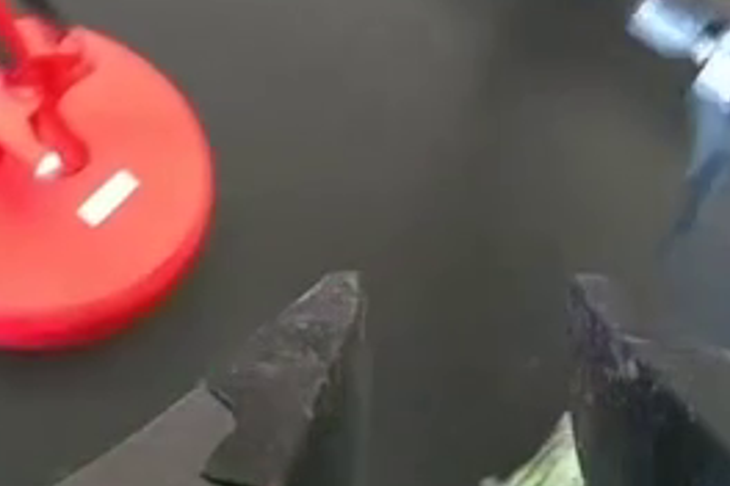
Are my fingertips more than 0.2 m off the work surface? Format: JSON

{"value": true}

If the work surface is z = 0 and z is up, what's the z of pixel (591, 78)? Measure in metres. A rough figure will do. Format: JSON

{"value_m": 0.00}

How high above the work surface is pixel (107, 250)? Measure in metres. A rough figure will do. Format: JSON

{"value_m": 0.03}

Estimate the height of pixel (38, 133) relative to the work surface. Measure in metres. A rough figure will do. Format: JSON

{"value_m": 0.07}

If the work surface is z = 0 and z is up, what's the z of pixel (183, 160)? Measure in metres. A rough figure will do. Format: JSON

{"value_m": 0.03}

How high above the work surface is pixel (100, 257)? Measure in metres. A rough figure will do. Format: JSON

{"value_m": 0.03}

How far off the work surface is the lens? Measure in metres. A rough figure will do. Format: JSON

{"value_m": 0.36}

